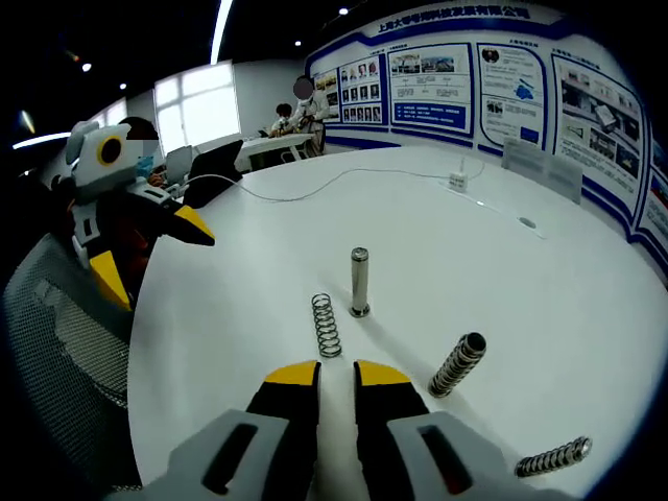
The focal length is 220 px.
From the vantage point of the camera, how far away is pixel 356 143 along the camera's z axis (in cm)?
320.3

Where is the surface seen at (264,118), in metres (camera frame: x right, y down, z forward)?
(-1.482, -2.829, 3.634)

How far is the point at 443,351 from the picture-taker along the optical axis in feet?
0.451

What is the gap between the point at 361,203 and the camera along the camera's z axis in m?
0.357

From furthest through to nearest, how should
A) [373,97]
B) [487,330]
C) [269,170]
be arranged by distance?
[373,97], [269,170], [487,330]

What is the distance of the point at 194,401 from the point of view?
108 mm

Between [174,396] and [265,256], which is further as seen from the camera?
[265,256]

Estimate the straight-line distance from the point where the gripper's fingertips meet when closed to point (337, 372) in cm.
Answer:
1.7

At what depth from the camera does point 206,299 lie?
194 millimetres

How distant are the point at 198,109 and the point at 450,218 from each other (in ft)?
15.510

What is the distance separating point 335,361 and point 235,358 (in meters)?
0.076

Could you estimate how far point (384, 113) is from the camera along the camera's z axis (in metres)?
2.418

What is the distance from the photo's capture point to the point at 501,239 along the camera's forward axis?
0.819ft

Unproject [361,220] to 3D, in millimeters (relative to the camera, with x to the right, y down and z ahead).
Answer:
(34, -52, 304)

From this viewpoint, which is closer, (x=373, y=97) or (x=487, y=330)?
(x=487, y=330)

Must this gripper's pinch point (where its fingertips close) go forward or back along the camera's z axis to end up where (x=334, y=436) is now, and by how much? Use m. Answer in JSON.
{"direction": "back", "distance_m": 0.029}

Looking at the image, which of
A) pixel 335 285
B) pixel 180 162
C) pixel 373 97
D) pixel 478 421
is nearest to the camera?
pixel 478 421

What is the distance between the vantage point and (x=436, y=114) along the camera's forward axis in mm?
1816

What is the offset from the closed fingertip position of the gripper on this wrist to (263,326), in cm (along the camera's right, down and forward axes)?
(-6.5, -0.6, 4.2)

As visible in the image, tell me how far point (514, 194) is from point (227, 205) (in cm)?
68.5

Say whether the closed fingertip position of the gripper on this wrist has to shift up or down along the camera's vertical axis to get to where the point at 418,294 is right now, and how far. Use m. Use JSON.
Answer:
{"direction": "up", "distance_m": 0.029}

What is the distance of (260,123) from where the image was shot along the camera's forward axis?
3.651 metres

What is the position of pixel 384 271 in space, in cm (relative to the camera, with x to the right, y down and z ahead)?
(4.6, 1.4, 21.3)

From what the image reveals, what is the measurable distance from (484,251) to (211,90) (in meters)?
4.864

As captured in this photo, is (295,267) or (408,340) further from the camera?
(295,267)

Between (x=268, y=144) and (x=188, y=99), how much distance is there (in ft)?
10.170

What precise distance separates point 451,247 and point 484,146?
6.953 ft
